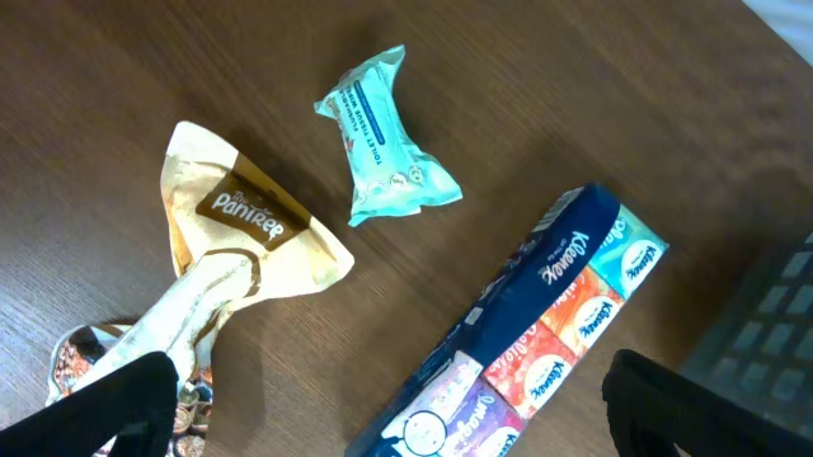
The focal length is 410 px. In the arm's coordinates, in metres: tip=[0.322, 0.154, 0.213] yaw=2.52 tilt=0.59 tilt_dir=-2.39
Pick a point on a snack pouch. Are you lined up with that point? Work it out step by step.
Snack pouch: pixel (258, 253)
Going straight down, the gripper lands at: (365, 307)
Error right in the image ≈ -0.073 m
Error up in the image ≈ 0.039 m
Image right, in the arm's axes = (cos(yaw), sin(yaw)) = (cos(2.52), sin(2.52)) = (-0.813, 0.582)
Image up, in the arm's axes = (-sin(yaw), cos(yaw)) = (-0.582, -0.813)
Move = error right × image right + error up × image up = -0.073 × (-0.813, 0.582) + 0.039 × (-0.582, -0.813) = (0.037, -0.074) m
Goal = tip + move = (0.322, 0.154) + (0.037, -0.074) = (0.359, 0.080) m
Length of the move = √(0.037² + (-0.074)²) = 0.083 m
Lined up (within 0.02 m)? 0.083 ≥ 0.02, so no
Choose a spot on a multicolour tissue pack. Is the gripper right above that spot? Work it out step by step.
Multicolour tissue pack: pixel (498, 366)
Going straight down, the gripper lands at: (365, 307)
Error right in the image ≈ 0.085 m
Error up in the image ≈ -0.033 m
Image right, in the arm's axes = (cos(yaw), sin(yaw)) = (cos(2.52), sin(2.52)) = (-0.813, 0.582)
Image up, in the arm's axes = (-sin(yaw), cos(yaw)) = (-0.582, -0.813)
Move = error right × image right + error up × image up = 0.085 × (-0.813, 0.582) + (-0.033) × (-0.582, -0.813) = (-0.050, 0.076) m
Goal = tip + move = (0.322, 0.154) + (-0.050, 0.076) = (0.272, 0.230) m
Length of the move = √((-0.050)² + 0.076²) = 0.091 m
Lined up (within 0.02 m)? 0.091 ≥ 0.02, so no
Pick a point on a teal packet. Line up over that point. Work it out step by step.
Teal packet: pixel (402, 179)
Going straight down, the gripper lands at: (365, 307)
Error right in the image ≈ 0.021 m
Error up in the image ≈ 0.091 m
Image right, in the arm's axes = (cos(yaw), sin(yaw)) = (cos(2.52), sin(2.52)) = (-0.813, 0.582)
Image up, in the arm's axes = (-sin(yaw), cos(yaw)) = (-0.582, -0.813)
Move = error right × image right + error up × image up = 0.021 × (-0.813, 0.582) + 0.091 × (-0.582, -0.813) = (-0.070, -0.062) m
Goal = tip + move = (0.322, 0.154) + (-0.070, -0.062) = (0.252, 0.092) m
Length of the move = √((-0.070)² + (-0.062)²) = 0.094 m
Lined up already (within 0.02 m)? 0.094 ≥ 0.02, so no
